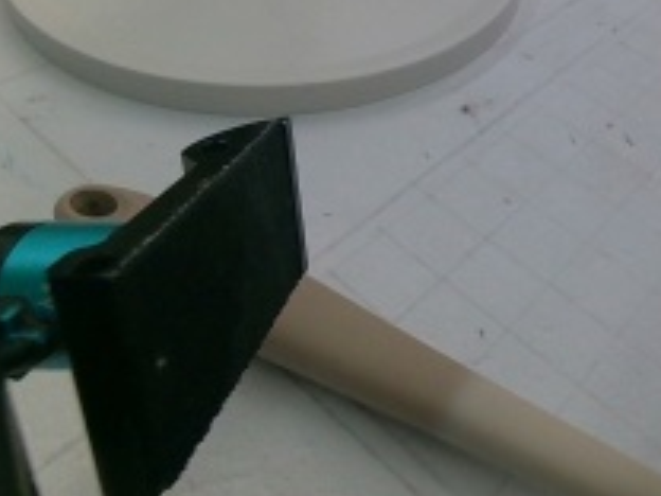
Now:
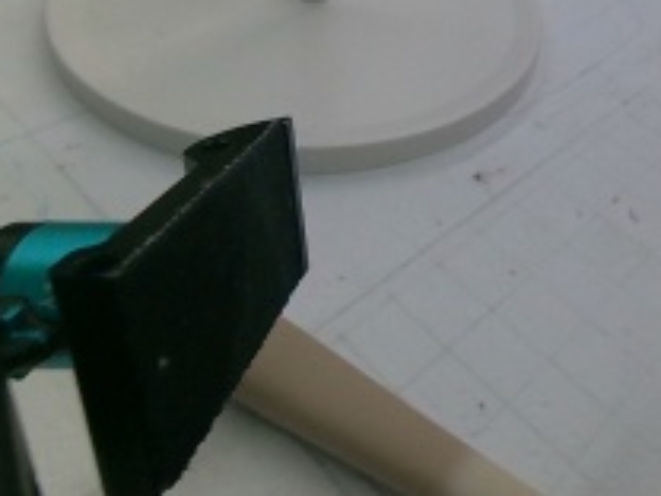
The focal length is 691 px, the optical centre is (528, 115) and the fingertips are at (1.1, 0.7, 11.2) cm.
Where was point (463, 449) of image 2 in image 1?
[466, 376]
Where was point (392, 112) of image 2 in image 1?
[372, 48]
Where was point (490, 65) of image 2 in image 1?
out of view
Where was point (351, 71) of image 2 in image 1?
[326, 10]
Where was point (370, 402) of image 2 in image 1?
[364, 331]
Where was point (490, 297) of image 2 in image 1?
[485, 226]
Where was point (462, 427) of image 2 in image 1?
[463, 355]
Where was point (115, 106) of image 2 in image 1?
[80, 56]
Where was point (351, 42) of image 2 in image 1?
out of view
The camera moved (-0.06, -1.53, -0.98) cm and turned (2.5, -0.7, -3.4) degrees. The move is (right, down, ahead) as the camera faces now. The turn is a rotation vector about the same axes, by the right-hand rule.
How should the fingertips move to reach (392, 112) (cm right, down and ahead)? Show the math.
Same point in image 1: (372, 48)
Lens distortion: small
With the camera's turn undone = (372, 48) rotated by (-2.5, 0.7, 3.4) degrees = (385, 70)
Parallax in y = 70 - 112 = -42 px
Pixels from centre = 70 - 115 = -45 px
Depth = (focal length * move down - pixels from centre * move ahead) / parallax = (691 * (-1.53) - (-45) * (-0.98)) / (-42) = (-1057.23 - 44.1) / (-42) = -1101.33 / (-42) = 26.2 cm
Right of the camera = (x - centre x) * depth / focal length = (392 - 528) * 26.2 / 691 = -5.2 cm
Down from the camera = (y - centre y) * depth / focal length = (112 - 115) * 26.2 / 691 = -0.1 cm
From the fingertips = (right, down, depth) - fingertips = (-5.2, -0.1, 26.2) - (1.1, 0.7, 11.2) = (-6.3, -0.8, 15.0) cm
Between the fingers? no
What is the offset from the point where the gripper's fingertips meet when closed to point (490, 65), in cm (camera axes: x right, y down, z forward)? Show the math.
Same point in image 1: out of view, so can't triangulate
Depth by eye: about 29.4 cm
Right of the camera = (x - centre x) * depth / focal length = (490 - 528) * 29.4 / 691 = -1.6 cm
Down from the camera = (y - centre y) * depth / focal length = (65 - 115) * 29.4 / 691 = -2.1 cm
From the fingertips = (right, down, depth) - fingertips = (-1.6, -2.1, 29.4) - (1.1, 0.7, 11.2) = (-2.7, -2.8, 18.2) cm
Between the fingers? no
